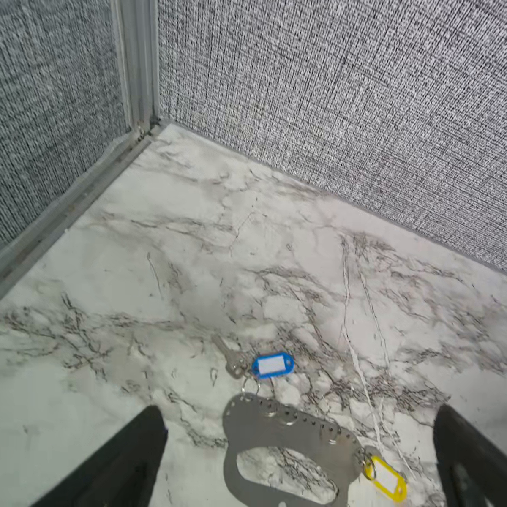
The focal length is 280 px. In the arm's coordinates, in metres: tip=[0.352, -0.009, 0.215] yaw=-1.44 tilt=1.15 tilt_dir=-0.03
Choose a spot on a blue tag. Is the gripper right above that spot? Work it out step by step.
Blue tag: pixel (272, 364)
Going straight down, the gripper lands at: (212, 469)
Offset right in the image ≈ 0.050 m
Offset up in the image ≈ 0.091 m
Image right, in the arm's axes = (cos(yaw), sin(yaw)) = (cos(-1.44), sin(-1.44)) = (0.130, -0.991)
Image up, in the arm's axes = (-sin(yaw), cos(yaw)) = (0.991, 0.130)
Move = offset right * image right + offset up * image up = 0.050 * (0.130, -0.991) + 0.091 * (0.991, 0.130) = (0.097, -0.038) m
Target = tip + move = (0.352, -0.009) + (0.097, -0.038) = (0.449, -0.047) m
Distance to move = sqrt(0.097^2 + (-0.038)^2) = 0.104 m
Lined up (within 0.02 m)? 0.104 >= 0.02, so no
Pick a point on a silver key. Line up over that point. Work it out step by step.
Silver key: pixel (230, 357)
Going straight down, the gripper lands at: (212, 469)
Offset right in the image ≈ 0.003 m
Offset up in the image ≈ 0.093 m
Image right, in the arm's axes = (cos(yaw), sin(yaw)) = (cos(-1.44), sin(-1.44)) = (0.130, -0.991)
Image up, in the arm's axes = (-sin(yaw), cos(yaw)) = (0.991, 0.130)
Move = offset right * image right + offset up * image up = 0.003 * (0.130, -0.991) + 0.093 * (0.991, 0.130) = (0.093, 0.009) m
Target = tip + move = (0.352, -0.009) + (0.093, 0.009) = (0.445, 0.000) m
Distance to move = sqrt(0.093^2 + 0.009^2) = 0.093 m
Lined up already (within 0.02 m)? 0.093 >= 0.02, so no
